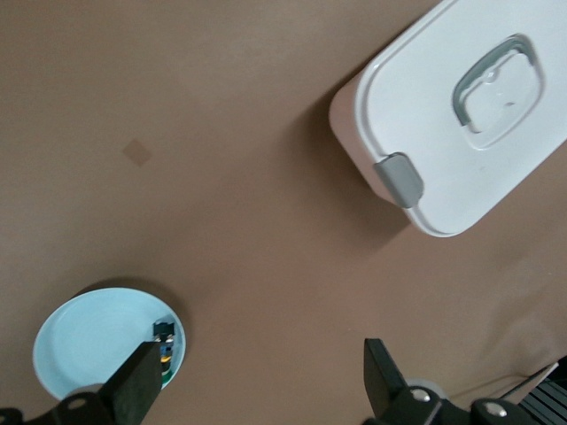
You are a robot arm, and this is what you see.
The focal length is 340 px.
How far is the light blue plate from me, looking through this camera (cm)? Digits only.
46.5
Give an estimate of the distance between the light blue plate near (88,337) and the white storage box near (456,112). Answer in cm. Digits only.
54.5
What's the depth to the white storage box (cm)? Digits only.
37.5
